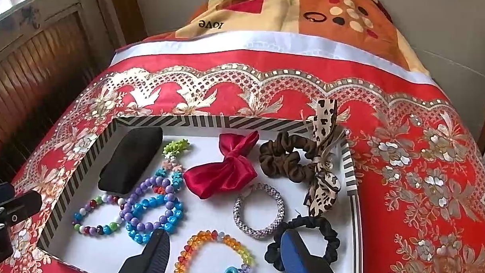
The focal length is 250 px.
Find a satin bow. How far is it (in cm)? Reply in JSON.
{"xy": [204, 180], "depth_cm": 26.6}
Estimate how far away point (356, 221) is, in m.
0.197
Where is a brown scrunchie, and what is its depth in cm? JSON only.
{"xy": [279, 158], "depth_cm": 27.3}
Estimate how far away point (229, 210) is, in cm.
25.8
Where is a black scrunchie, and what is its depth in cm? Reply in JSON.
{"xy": [273, 255], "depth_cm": 21.0}
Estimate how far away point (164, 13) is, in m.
0.705
